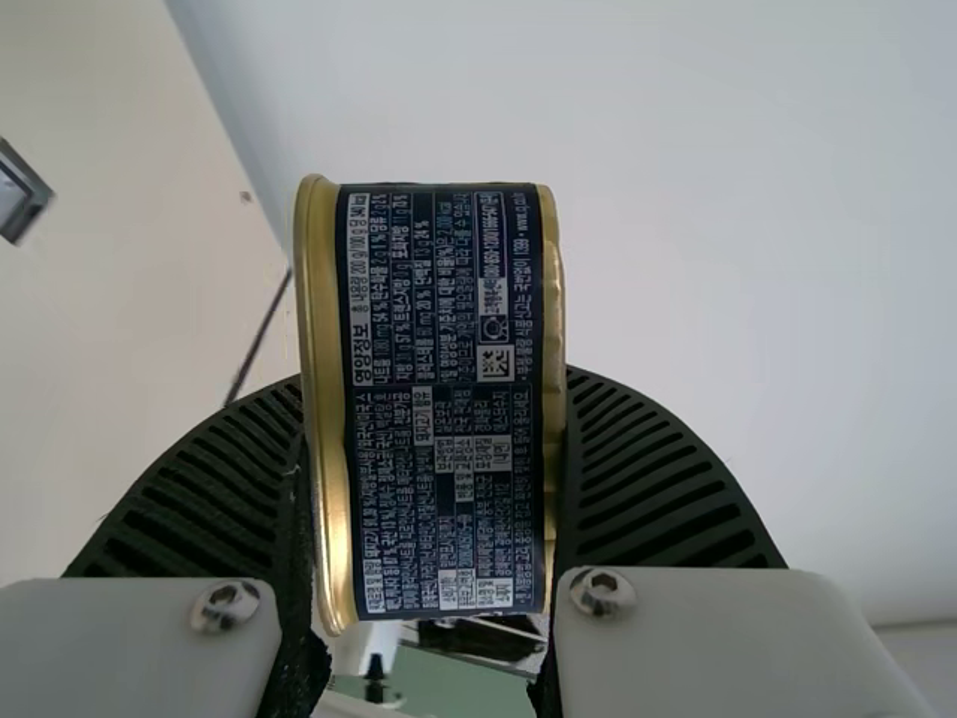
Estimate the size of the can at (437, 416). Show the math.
Actual size ≈ 8.0 cm
Opposite edges: (423, 184), (450, 614)
Size in pixels = √((450 - 423)² + (614 - 184)²) = 431 px
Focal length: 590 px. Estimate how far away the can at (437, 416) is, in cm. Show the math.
Depth = focal length × actual size / size in pixels = 590 × 8.0 / 431 = 11.0 cm
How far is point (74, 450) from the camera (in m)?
0.508
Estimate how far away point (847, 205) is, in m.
0.595
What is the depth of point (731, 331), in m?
0.776
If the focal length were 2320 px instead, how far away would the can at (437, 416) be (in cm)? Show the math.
Depth = focal length × actual size / size in pixels = 2320 × 8.0 / 431 = 43.1 cm
